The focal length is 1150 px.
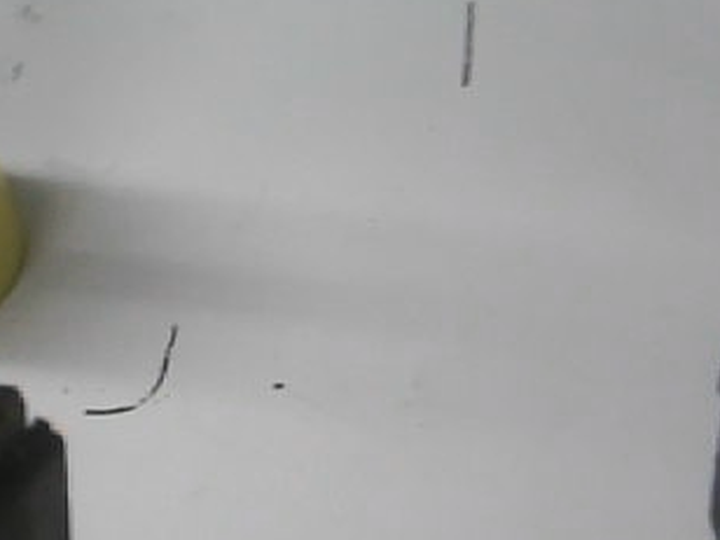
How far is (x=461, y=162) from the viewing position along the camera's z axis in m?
0.393

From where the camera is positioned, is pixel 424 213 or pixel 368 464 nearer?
pixel 368 464

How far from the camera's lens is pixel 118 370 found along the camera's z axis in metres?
0.354

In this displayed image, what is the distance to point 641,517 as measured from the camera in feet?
1.137

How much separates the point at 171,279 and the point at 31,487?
0.261 meters

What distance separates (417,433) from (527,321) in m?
0.052

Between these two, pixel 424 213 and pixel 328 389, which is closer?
pixel 328 389

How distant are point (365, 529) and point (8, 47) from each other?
0.205 metres

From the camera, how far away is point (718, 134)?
1.329ft

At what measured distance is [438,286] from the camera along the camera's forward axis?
37.3 cm

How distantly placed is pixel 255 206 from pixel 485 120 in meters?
0.087

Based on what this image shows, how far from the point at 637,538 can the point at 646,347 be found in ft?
0.195

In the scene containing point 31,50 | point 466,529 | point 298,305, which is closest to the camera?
point 466,529

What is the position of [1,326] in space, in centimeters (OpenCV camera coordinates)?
(-10.9, 1.7, 35.6)

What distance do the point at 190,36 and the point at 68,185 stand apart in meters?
0.072

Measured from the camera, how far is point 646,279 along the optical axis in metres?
0.379

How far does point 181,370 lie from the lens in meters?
0.355

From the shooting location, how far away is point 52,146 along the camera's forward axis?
384 mm

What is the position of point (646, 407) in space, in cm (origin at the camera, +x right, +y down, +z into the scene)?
(8.8, 4.2, 36.1)

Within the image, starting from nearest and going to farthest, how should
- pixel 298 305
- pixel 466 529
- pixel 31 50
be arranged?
1. pixel 466 529
2. pixel 298 305
3. pixel 31 50

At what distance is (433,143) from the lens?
39.5cm

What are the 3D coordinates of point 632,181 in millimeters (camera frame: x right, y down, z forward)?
(93, -31, 394)

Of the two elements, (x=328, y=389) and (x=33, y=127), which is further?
(x=33, y=127)
